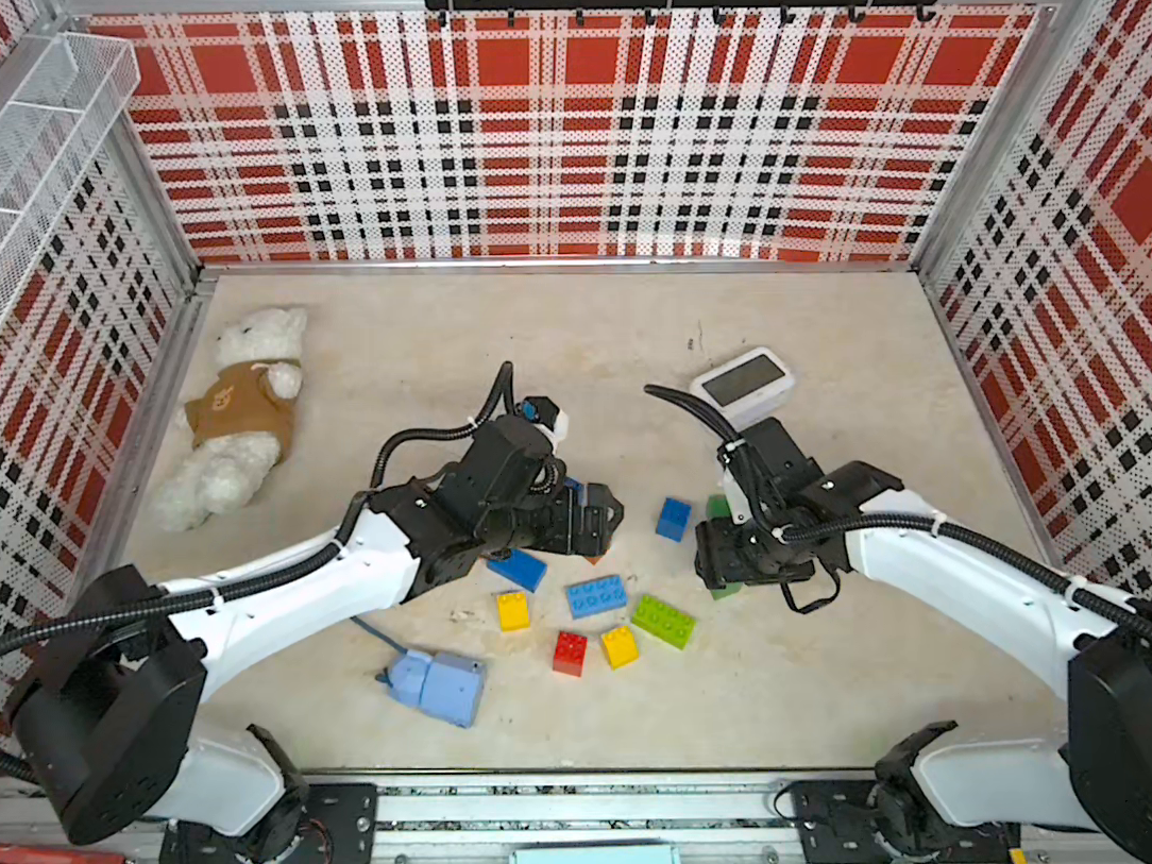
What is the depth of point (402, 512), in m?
0.61
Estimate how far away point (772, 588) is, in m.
0.75
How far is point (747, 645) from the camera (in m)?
0.86
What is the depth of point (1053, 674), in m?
0.47
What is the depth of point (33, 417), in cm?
89.4
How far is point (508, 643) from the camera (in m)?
0.86
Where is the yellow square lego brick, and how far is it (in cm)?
(513, 609), 86.7 cm
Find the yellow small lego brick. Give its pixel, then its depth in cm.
(619, 644), 84.8 cm
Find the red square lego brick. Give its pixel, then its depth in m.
(571, 651), 0.821 m
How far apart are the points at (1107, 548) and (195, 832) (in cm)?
102.4
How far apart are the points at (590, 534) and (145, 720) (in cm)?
41.4
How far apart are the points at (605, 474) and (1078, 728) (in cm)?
56.2
